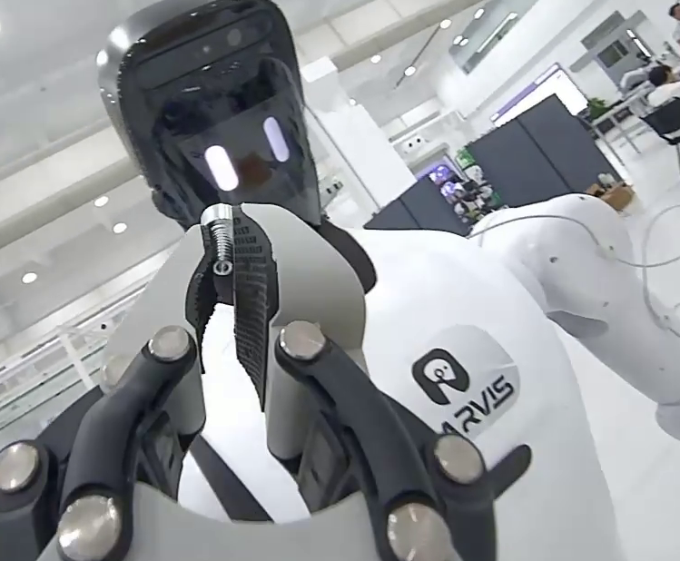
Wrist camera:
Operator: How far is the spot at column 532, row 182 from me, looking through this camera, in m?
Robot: 3.83 m
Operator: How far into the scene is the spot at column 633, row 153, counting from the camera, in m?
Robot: 5.20 m
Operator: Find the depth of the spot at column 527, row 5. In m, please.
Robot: 6.23 m
